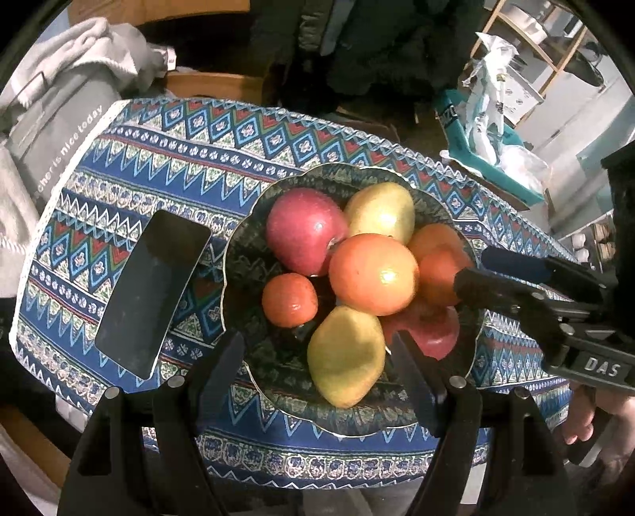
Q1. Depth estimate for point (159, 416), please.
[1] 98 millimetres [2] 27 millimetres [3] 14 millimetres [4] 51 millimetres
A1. 4

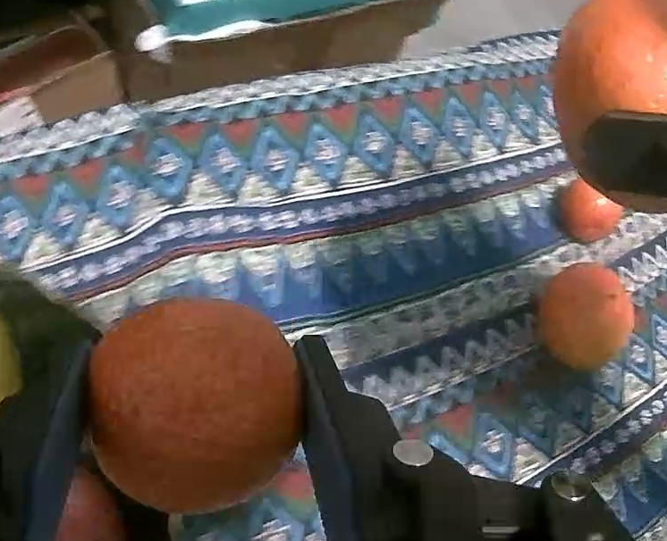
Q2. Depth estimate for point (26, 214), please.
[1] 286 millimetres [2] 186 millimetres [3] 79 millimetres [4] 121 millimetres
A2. 1

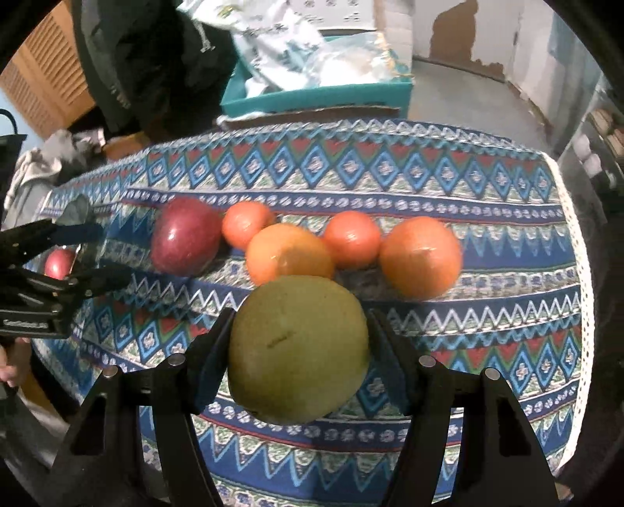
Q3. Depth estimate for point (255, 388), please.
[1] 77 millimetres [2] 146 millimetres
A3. 1

